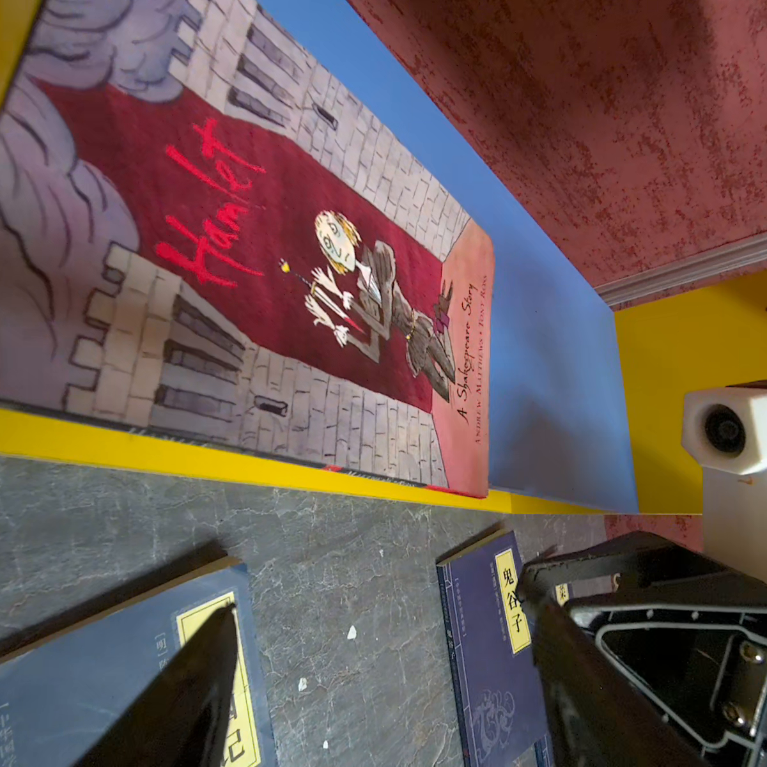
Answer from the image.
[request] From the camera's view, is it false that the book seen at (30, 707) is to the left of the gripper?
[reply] No.
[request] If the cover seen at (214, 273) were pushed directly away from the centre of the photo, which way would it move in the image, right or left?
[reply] Left.
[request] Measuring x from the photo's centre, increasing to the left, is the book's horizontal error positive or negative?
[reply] Positive.
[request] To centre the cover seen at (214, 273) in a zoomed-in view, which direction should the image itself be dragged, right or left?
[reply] Right.
